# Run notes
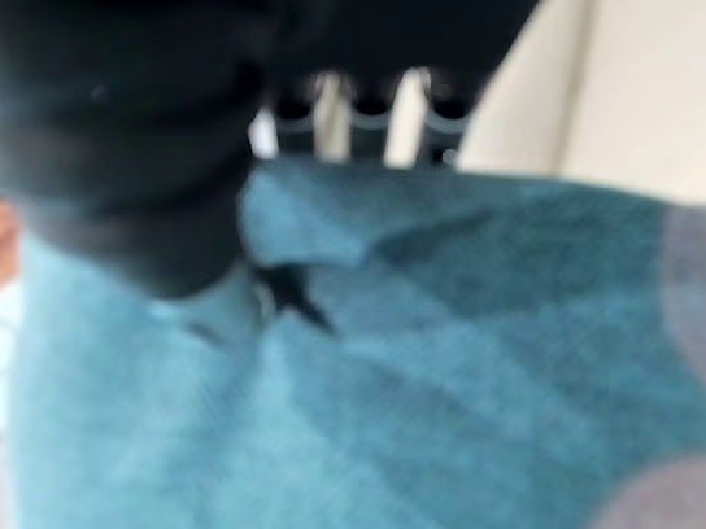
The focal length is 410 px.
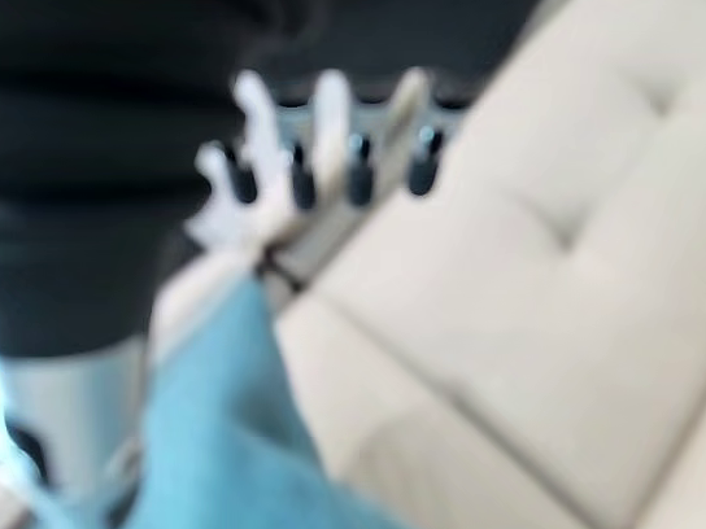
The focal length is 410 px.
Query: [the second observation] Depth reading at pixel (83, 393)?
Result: ~7.0 centimetres.
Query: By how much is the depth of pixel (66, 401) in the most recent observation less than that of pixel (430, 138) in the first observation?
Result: 4.4 centimetres.
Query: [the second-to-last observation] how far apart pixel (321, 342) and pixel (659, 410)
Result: ~8.3 centimetres.
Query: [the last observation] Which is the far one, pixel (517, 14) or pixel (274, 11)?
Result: Pixel (517, 14).
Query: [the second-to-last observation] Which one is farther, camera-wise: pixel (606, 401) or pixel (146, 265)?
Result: Pixel (606, 401).
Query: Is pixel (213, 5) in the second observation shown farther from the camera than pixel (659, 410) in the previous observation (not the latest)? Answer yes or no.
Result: No.
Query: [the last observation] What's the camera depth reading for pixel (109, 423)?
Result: ~7.6 centimetres.
